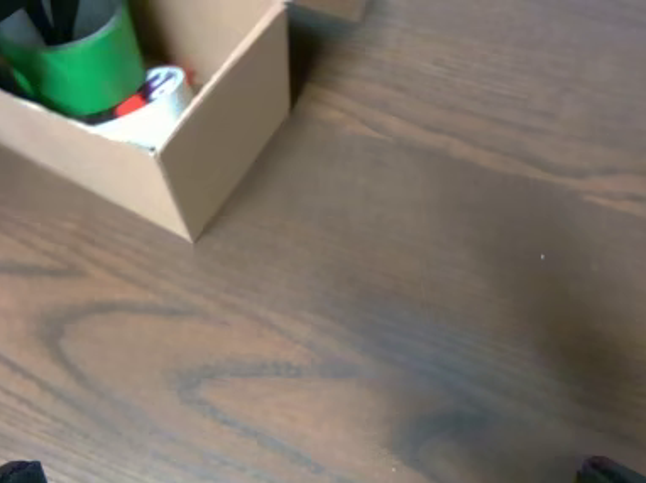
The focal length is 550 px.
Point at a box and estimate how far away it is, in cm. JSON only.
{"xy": [218, 36], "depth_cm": 39.5}
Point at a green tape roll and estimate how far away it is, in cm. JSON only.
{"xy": [83, 75], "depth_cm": 33.8}
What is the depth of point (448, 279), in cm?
36.8
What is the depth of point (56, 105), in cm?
36.0
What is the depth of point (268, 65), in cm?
34.8
